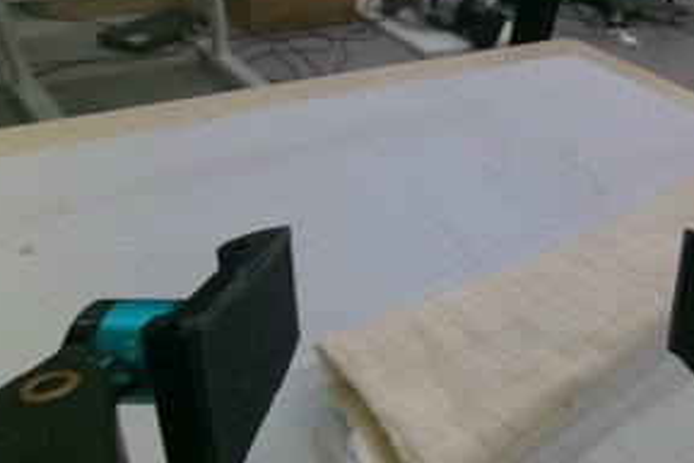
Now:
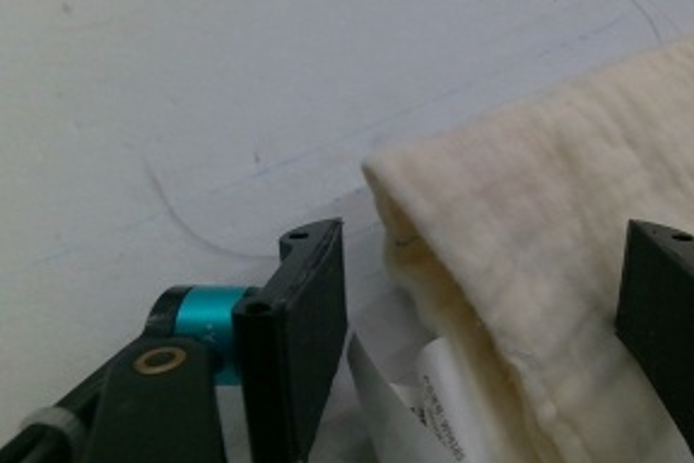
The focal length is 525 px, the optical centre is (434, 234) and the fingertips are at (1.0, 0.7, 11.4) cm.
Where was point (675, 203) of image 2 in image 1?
[481, 351]
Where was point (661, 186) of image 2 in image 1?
[472, 343]
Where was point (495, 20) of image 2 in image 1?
[389, 268]
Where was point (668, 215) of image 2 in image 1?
[478, 357]
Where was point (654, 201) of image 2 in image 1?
[469, 351]
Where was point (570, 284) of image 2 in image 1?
[422, 393]
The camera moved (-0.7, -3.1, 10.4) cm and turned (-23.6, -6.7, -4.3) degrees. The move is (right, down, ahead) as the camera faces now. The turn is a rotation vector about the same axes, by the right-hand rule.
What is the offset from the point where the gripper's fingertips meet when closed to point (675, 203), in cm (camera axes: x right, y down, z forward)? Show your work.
Match in image 1: (481, 351)
Lens distortion: small
With the camera's turn undone = (481, 351) rotated by (23.6, 6.7, 4.3) degrees = (543, 137)
Shift in x = 543 - 675 = -132 px
Pixels from centre = 543 - 434 = 109 px
Depth = (focal length * move right - pixels from centre * move ahead) / shift = (525 * (-0.7) - 109 * 10.4) / (-132) = (-367.5 - 1133.6) / (-132) = -1501.1 / (-132) = 11.4 cm
Right of the camera = (x - centre x) * depth / focal length = (675 - 434) * 11.4 / 525 = 5.2 cm
Down from the camera = (y - centre y) * depth / focal length = (203 - 234) * 11.4 / 525 = -0.7 cm
Offset = (right, down, depth) - fingertips = (5.2, -0.7, 11.4) - (1.0, 0.7, 11.4) = (4.2, -1.4, 0.0) cm
If I closed now, would that point be between the fingertips? maybe
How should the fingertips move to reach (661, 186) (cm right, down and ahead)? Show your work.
Match in image 1: (472, 343)
Lens distortion: small
With the camera's turn undone = (472, 343) rotated by (23.6, 6.7, 4.3) degrees = (535, 129)
Shift in x = 535 - 661 = -126 px
Pixels from centre = 535 - 434 = 101 px
Depth = (focal length * move right - pixels from centre * move ahead) / shift = (525 * (-0.7) - 101 * 10.4) / (-126) = (-367.5 - 1050.4) / (-126) = -1417.9 / (-126) = 11.3 cm
Right of the camera = (x - centre x) * depth / focal length = (661 - 434) * 11.3 / 525 = 4.9 cm
Down from the camera = (y - centre y) * depth / focal length = (186 - 234) * 11.3 / 525 = -1.0 cm
Offset = (right, down, depth) - fingertips = (4.9, -1.0, 11.3) - (1.0, 0.7, 11.4) = (3.9, -1.7, -0.1) cm
If I closed now, would that point be between the fingertips? maybe
